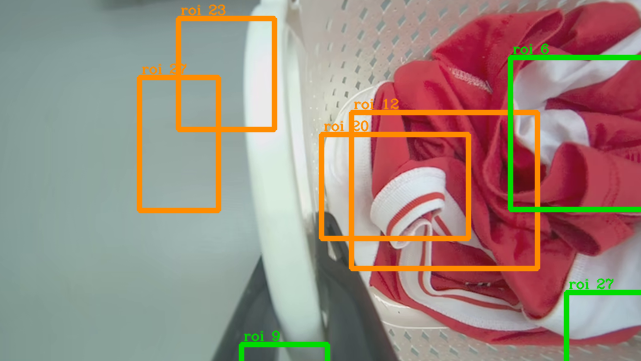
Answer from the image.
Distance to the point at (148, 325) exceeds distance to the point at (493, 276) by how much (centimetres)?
3.9 centimetres
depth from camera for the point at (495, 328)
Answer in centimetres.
16.9 centimetres
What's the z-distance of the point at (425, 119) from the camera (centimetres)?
17.1 centimetres
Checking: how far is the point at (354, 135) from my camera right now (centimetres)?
16.9 centimetres
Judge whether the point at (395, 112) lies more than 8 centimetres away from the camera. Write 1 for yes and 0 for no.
1
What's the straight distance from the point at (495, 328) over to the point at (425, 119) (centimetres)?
12.4 centimetres
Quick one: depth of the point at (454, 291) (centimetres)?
17.2 centimetres
